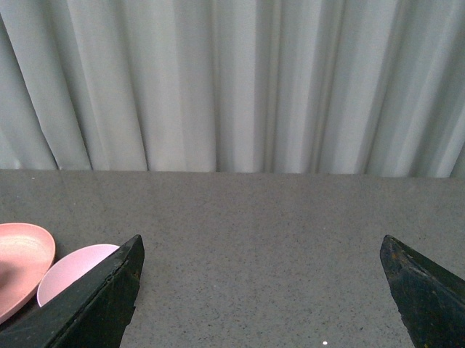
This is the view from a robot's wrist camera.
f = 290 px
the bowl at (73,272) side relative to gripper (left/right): left
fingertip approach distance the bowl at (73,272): 21.6 centimetres
